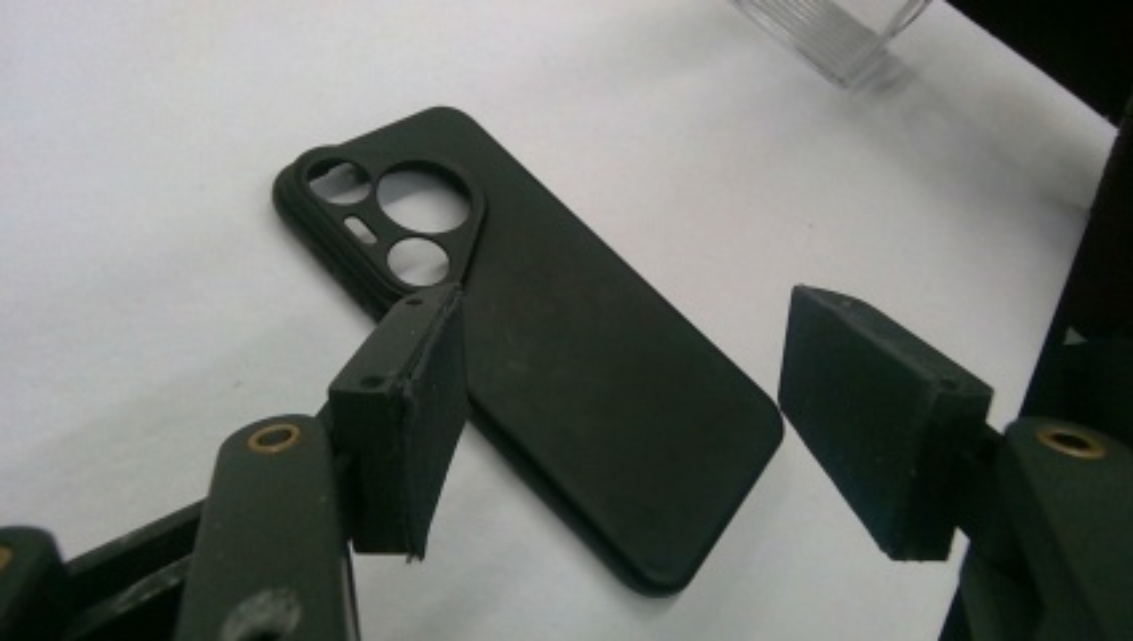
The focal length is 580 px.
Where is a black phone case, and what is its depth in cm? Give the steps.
Pixel: (631, 423)
Edge pixels: (349, 142), (729, 522)
Apparent size = sqrt((729 - 349)**2 + (522 - 142)**2) = 537 px
Real size ~ 16.2 cm
Depth = focal length * real size / apparent size = 580 * 16.2 / 537 = 17.5 cm
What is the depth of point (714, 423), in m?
0.173
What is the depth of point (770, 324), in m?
0.218
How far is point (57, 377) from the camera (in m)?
0.134
